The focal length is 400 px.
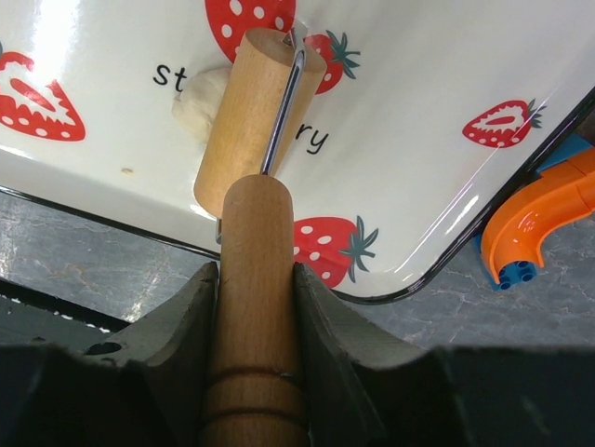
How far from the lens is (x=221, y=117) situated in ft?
0.625

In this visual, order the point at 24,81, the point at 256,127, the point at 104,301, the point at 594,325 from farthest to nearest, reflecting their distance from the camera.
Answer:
the point at 594,325
the point at 104,301
the point at 24,81
the point at 256,127

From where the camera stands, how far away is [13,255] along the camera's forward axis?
0.926 ft

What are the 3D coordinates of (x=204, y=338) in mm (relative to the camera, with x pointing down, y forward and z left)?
(33, 114, 27)

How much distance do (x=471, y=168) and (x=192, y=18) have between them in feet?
0.645

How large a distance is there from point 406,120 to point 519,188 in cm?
9.2

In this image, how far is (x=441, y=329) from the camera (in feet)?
1.247

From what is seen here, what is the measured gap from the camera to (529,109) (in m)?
0.256

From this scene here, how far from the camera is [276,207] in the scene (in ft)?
0.488

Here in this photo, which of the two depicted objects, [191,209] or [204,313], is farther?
[191,209]

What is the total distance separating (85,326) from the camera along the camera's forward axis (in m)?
0.334

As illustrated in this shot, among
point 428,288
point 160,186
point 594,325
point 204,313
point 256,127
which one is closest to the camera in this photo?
point 204,313

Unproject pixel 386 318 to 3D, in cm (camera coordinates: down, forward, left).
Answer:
(8.3, 36.3, -7.8)

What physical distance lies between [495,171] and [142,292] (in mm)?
276

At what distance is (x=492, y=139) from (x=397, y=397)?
253 millimetres

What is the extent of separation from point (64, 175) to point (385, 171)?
209 millimetres

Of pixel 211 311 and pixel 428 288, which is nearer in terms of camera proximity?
pixel 211 311

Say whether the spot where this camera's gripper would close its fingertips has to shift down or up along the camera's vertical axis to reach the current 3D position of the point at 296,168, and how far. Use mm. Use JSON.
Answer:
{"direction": "up", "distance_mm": 54}

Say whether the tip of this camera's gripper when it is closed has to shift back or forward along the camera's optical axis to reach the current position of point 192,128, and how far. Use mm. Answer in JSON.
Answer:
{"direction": "forward", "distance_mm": 84}

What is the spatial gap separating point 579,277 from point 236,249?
1.108 feet

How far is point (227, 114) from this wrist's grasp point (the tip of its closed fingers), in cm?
8.1

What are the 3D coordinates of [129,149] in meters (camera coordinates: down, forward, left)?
(-0.046, 0.240, 0.104)

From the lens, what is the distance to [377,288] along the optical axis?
0.329 meters

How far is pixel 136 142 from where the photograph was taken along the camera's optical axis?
0.238 metres

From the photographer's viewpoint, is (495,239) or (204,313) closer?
(204,313)

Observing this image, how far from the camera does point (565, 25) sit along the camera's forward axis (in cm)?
23.0

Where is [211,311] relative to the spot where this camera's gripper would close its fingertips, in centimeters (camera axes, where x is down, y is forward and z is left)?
(1.0, -2.6, 1.1)
